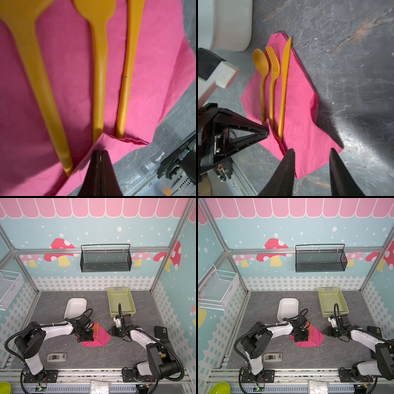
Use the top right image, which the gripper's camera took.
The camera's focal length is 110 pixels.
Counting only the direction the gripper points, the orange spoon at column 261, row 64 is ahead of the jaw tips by 140 mm.
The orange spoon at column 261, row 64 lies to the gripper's left.
